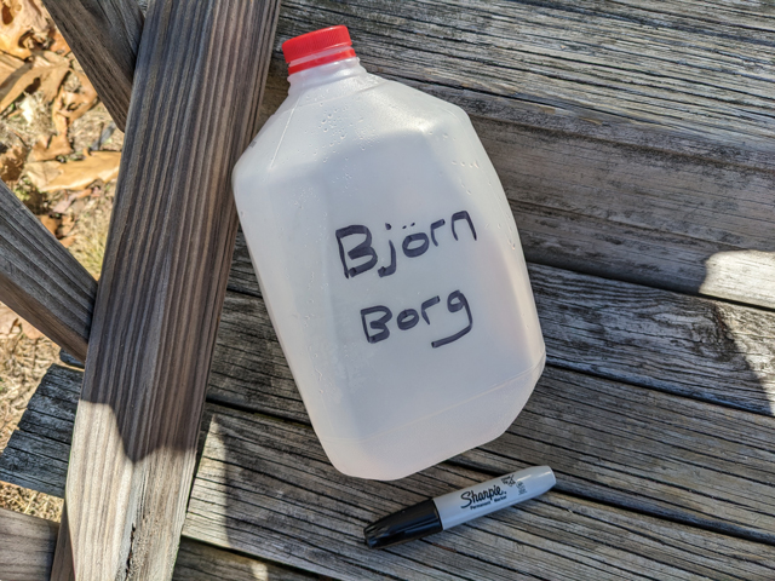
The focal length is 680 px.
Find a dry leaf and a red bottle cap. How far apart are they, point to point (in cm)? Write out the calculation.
Dry leaf: at (74, 172), depth ≈ 73.4 cm
Red bottle cap: at (317, 49), depth ≈ 39.5 cm
Gap in the image plane ≈ 29.6 cm
Depth gap = 73.4 − 39.5 = 33.9 cm
Straight-line distance = √(gap in the image plane² + depth gap²) = √(29.6² + 33.9²) = 45.0 cm
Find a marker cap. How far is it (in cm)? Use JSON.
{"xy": [403, 525], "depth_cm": 46.6}
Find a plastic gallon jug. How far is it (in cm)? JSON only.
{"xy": [386, 266], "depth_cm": 39.3}
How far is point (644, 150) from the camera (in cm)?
46.5
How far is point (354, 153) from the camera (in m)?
0.387
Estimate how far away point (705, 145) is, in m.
0.456
